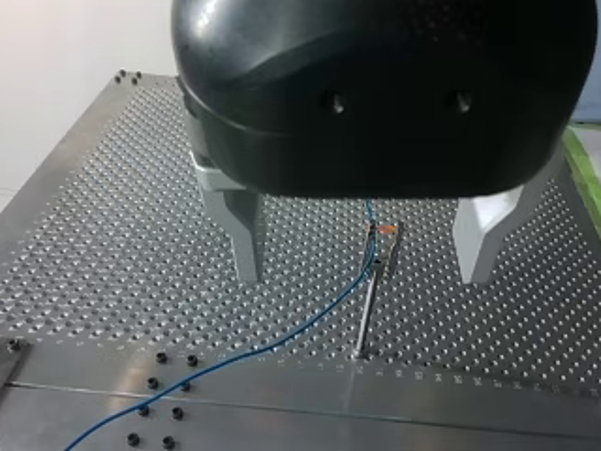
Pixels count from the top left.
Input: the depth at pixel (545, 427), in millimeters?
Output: 528 mm.
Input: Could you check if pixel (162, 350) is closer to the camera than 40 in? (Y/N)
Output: Y.
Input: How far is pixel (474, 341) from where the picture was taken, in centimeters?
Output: 61.1 cm.
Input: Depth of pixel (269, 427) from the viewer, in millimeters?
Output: 510 mm.
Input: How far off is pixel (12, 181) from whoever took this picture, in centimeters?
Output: 187.2 cm.
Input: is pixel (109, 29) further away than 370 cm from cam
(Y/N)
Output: N.
